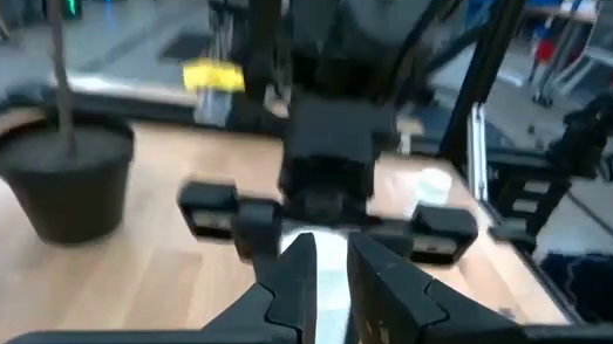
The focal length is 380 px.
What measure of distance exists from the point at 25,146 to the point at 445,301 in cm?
40.3

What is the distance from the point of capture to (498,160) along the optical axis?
2.193 ft

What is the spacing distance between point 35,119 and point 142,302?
215 mm

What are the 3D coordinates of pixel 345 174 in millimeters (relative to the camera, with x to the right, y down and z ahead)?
(22, 2, 223)

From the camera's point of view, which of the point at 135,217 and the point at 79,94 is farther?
the point at 79,94

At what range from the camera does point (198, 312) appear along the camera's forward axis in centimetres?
31.9

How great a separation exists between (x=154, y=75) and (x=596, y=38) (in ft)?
12.63

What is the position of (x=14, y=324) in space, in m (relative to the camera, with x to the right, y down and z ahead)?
(-0.226, 0.118, 0.280)

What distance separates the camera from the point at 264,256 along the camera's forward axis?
0.746ft

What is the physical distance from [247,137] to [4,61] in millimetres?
3366

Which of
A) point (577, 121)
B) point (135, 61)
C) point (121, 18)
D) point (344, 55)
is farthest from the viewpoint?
point (121, 18)

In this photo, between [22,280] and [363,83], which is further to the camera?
[22,280]

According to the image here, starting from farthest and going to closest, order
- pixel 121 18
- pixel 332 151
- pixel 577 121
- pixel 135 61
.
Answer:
pixel 121 18, pixel 135 61, pixel 577 121, pixel 332 151

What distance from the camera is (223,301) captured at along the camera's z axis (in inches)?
13.16

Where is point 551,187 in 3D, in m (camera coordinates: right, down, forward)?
(0.441, 0.029, 0.695)

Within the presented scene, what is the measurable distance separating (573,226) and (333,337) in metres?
2.61

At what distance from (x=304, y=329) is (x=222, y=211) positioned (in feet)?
0.59

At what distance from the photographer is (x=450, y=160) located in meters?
0.66

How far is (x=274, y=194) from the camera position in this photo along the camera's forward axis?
0.49 m

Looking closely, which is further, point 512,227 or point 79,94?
point 79,94

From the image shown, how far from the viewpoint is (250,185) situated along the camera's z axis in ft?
1.65

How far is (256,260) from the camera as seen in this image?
22.6 cm

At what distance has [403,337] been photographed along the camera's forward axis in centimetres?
6.5
